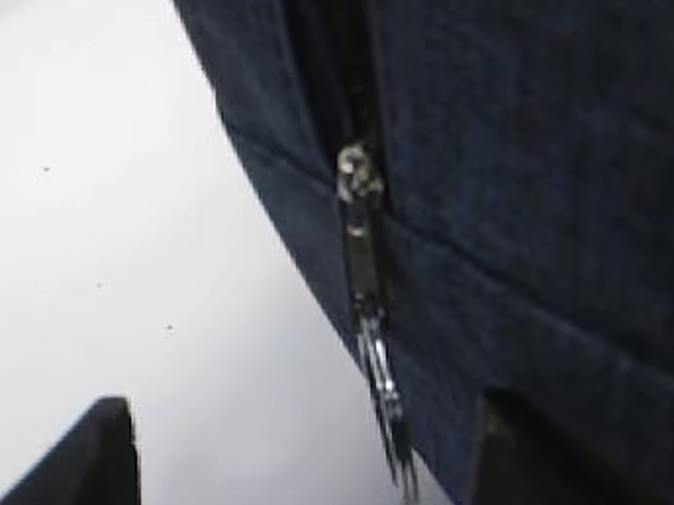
what depth is the surface at x=482, y=441 at
[1] 5.5 cm
[2] 10.6 cm
[3] 38.8 cm
[4] 20.3 cm
Answer: 2
Need the closer of the surface at x=36, y=155 and the surface at x=569, y=361 to the camera.
[1] the surface at x=569, y=361
[2] the surface at x=36, y=155
Answer: 1
Which sits in front relative to the camera, the surface at x=204, y=229 or the surface at x=104, y=413?
[1] the surface at x=104, y=413
[2] the surface at x=204, y=229
Answer: 1
Can you tell how far the surface at x=269, y=8 is from the camera?
[1] 5.2 cm
[2] 11.3 cm
Answer: 2
Give me the range from the camera to the surface at x=445, y=406.
[1] 43.7 cm
[2] 14.4 cm
[3] 20.9 cm
[4] 30.2 cm
Answer: 2
